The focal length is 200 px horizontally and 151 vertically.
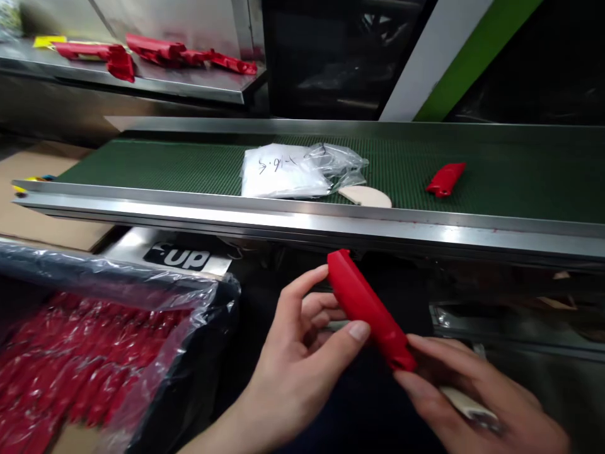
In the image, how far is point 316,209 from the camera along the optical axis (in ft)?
1.069

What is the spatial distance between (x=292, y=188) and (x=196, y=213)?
17.7cm

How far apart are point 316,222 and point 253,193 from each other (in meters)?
0.134

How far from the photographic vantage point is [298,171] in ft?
1.171

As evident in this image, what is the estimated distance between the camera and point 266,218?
32.3 cm

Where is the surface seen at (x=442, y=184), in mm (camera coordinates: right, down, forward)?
(233, -94, 332)

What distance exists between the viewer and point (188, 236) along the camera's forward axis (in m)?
0.602

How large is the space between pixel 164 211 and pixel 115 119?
45.2 centimetres

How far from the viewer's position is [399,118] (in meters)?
0.490

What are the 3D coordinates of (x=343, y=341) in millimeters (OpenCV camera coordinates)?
(27, 103, 134)

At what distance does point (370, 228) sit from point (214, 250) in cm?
44.6

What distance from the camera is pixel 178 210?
1.173 ft

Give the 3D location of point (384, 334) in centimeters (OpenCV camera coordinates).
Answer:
(6.2, 10.8, 15.0)

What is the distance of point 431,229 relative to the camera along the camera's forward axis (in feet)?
0.979

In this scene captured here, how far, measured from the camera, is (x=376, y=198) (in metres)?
0.330

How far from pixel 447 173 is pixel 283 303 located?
390 mm

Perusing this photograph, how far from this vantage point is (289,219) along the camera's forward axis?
0.322 metres

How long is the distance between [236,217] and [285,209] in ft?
0.271
